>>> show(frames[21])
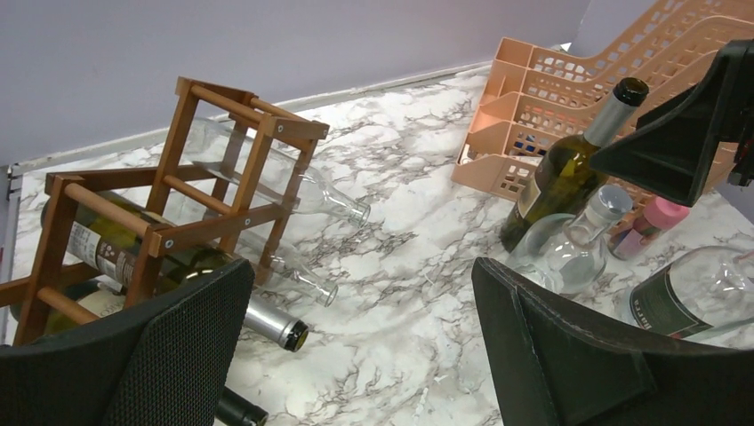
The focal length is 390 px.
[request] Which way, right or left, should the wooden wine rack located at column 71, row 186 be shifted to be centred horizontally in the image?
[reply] right
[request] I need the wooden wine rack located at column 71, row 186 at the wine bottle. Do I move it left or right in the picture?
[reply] right
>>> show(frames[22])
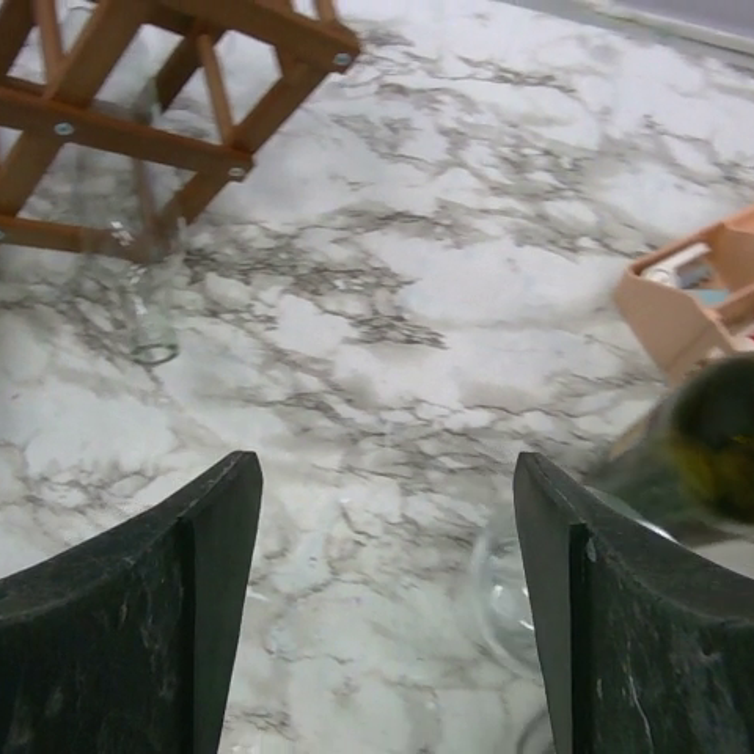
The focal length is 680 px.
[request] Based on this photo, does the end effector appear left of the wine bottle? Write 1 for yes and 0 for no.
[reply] 1
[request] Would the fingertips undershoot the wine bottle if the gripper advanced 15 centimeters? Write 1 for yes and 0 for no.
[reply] 0
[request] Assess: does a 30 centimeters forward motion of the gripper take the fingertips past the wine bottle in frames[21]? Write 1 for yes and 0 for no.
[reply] 1
